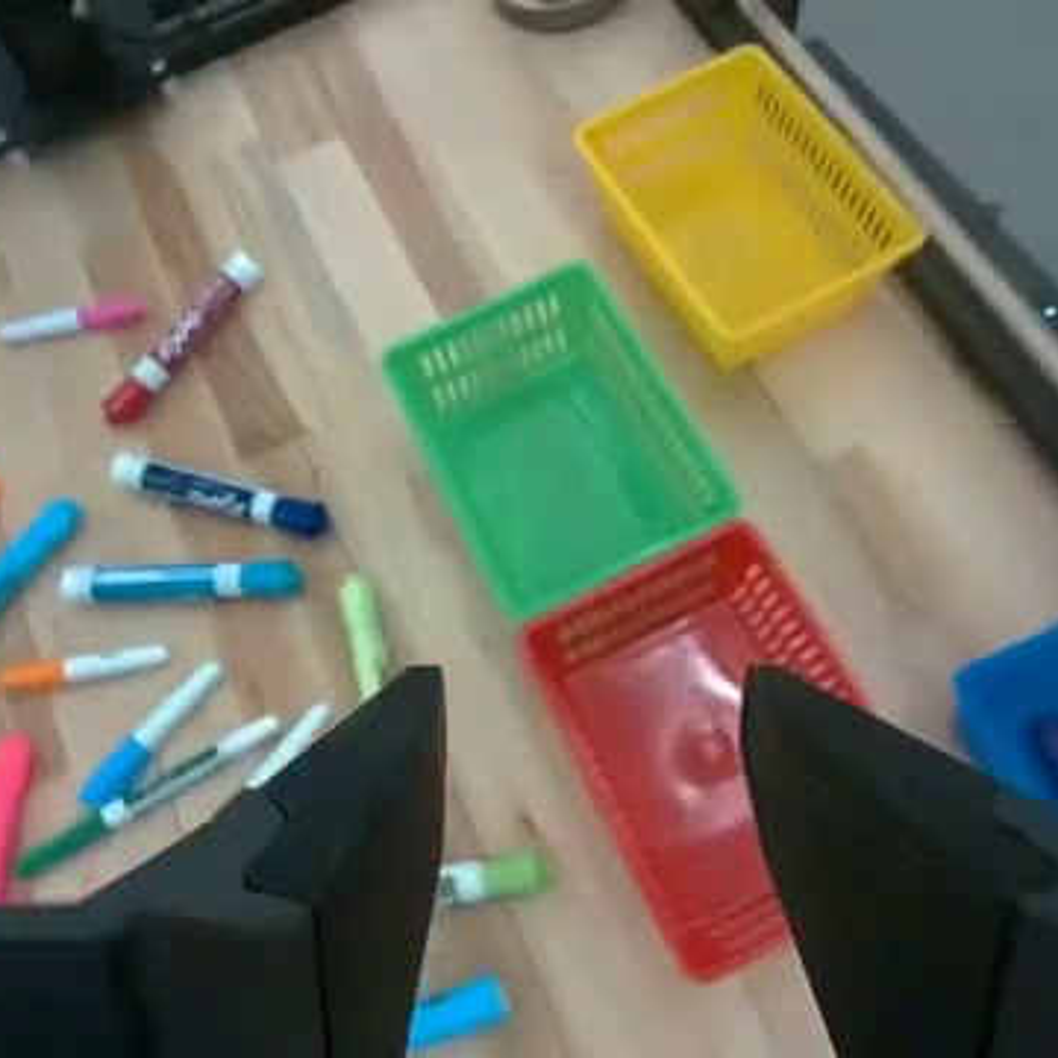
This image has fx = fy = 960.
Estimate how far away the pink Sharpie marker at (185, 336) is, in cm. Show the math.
True span ≈ 11.9 cm
Edges: (109, 423), (251, 263)
Span in the image = sqrt((251 - 109)^2 + (423 - 263)^2) = 214 px
Distance from the camera = focal length * true span / span in the image = 960 * 11.9 / 214 = 53.4 cm
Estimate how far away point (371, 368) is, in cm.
51.7
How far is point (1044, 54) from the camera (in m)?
1.618
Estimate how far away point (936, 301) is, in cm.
48.3
